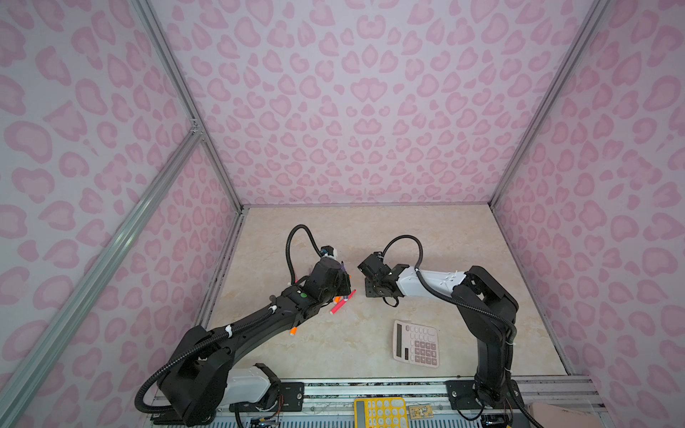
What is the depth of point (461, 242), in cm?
110.4
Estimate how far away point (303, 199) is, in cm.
124.9
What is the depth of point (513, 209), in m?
1.139
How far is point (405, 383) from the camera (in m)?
0.781
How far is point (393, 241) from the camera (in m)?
0.870
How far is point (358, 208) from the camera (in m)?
1.224
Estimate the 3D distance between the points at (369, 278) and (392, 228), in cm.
42.1
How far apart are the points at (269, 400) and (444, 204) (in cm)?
102.4
